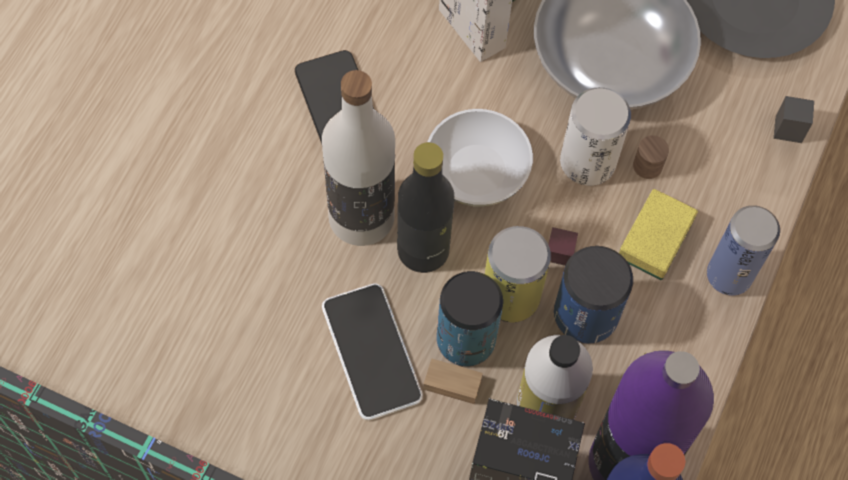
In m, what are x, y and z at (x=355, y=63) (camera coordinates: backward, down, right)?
(-1.759, -0.212, -0.082)

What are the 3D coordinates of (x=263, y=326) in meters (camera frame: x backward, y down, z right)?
(-1.627, 0.096, -0.178)

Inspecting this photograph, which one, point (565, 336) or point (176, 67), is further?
point (176, 67)

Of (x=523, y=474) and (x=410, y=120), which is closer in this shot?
(x=523, y=474)

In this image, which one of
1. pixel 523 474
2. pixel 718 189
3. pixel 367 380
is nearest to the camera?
pixel 523 474

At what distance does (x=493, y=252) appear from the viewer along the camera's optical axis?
153.6 centimetres

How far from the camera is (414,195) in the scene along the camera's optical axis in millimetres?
1510

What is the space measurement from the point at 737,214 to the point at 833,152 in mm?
1268

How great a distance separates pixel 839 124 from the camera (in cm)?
275.7

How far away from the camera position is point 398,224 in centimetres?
158.9

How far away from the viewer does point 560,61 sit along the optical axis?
1.762 metres

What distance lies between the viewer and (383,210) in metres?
1.606

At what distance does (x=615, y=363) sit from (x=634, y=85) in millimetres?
353

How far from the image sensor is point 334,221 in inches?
64.64

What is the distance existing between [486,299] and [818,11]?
0.611 metres

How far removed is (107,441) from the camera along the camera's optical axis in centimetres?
120.0

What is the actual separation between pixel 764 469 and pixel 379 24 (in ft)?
3.743

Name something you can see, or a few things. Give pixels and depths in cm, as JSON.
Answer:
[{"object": "can", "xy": [595, 136], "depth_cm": 159.8}]
